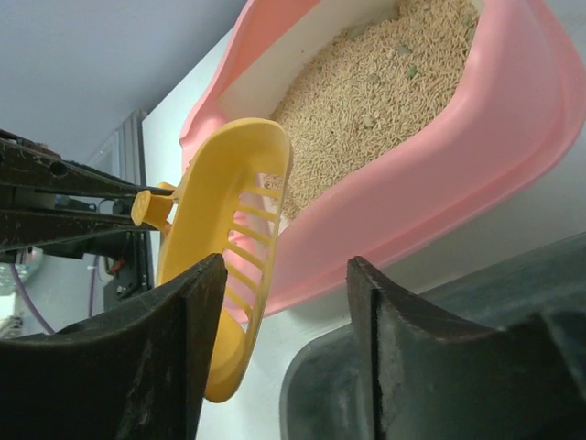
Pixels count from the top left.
- the camera and the surface at [566, 367] less than 0.09 metres apart?
- Yep
- What's the range from the camera to the surface at [94, 298]?
- About 0.660 metres
- How distant is the surface at [258, 126] from the surface at [408, 266]?
- About 0.213 metres
- Any idea how far the surface at [507, 149] is from the surface at [279, 356]?
- About 0.296 metres
- The surface at [94, 298] and the surface at [189, 398]: distance?
- About 0.674 metres
